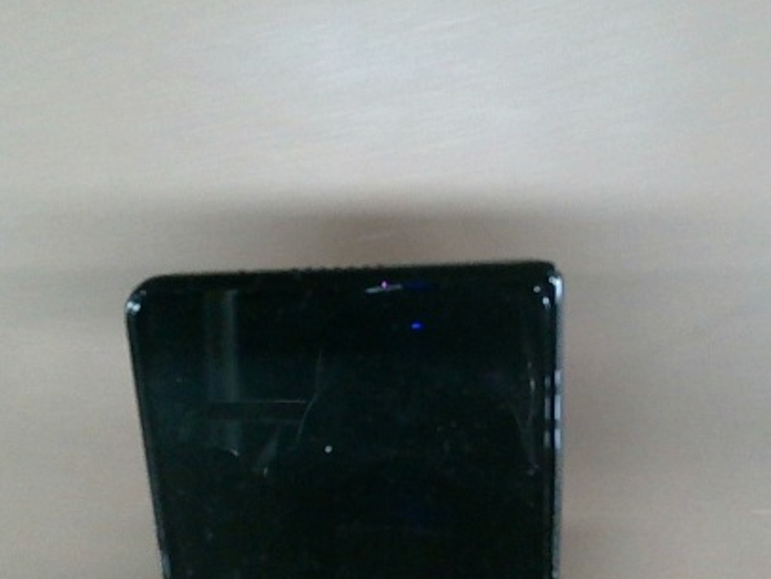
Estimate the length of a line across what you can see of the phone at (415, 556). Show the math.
Actual size ~ 6.7 cm
Opposite edges: (164, 558), (555, 555)
Apparent size = sqrt((555 - 164)**2 + (558 - 555)**2) = 391 px
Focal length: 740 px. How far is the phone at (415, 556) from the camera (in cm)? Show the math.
Distance from the camera = focal length * actual size / apparent size = 740 * 6.7 / 391 = 12.7 cm
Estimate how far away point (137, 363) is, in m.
0.118
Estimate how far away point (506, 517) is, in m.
0.120
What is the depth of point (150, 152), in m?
0.180
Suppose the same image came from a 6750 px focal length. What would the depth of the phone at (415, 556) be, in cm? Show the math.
Distance from the camera = focal length * actual size / apparent size = 6750 * 6.7 / 391 = 115.7 cm
